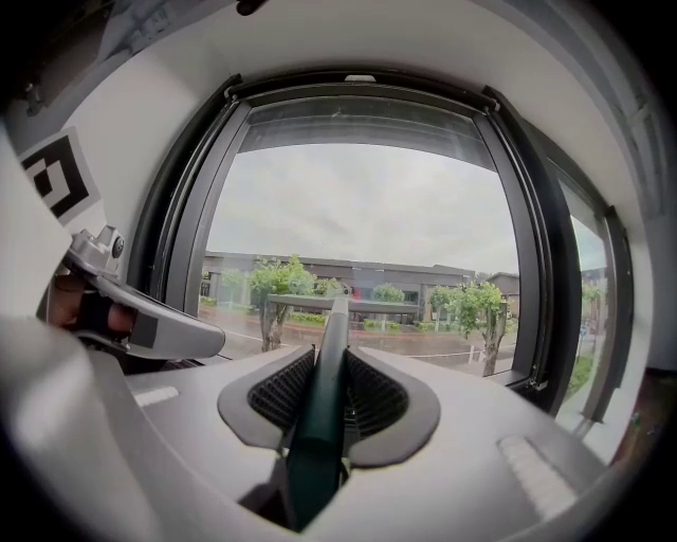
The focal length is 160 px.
Pixel (404, 160) sits 331 mm from the camera.
The distance from the camera to pixel (307, 219) is 342 mm.
A string stretched from pixel (252, 187) to pixel (307, 219) would measure 185 mm.
Pixel (307, 216) appears at a camera distance of 343 mm.
The distance of pixel (307, 216) from pixel (267, 150) is about 255 mm.
